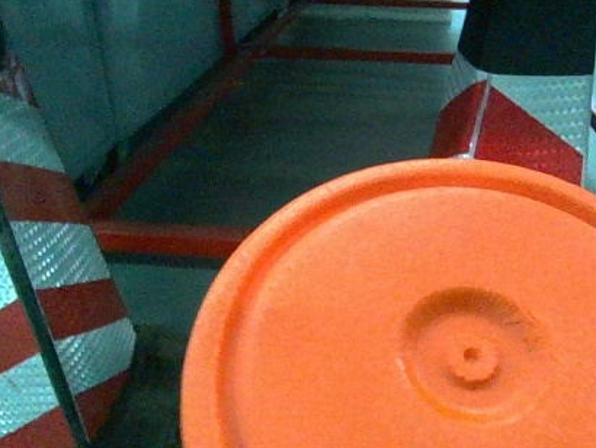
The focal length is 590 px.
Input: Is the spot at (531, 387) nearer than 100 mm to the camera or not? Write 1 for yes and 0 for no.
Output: 1
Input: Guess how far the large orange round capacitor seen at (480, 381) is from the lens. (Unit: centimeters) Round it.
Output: 6 cm.
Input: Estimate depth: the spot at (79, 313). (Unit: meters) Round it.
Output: 0.66 m.
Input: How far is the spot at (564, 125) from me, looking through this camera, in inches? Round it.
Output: 20 in.
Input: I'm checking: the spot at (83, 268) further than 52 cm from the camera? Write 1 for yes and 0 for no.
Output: 1
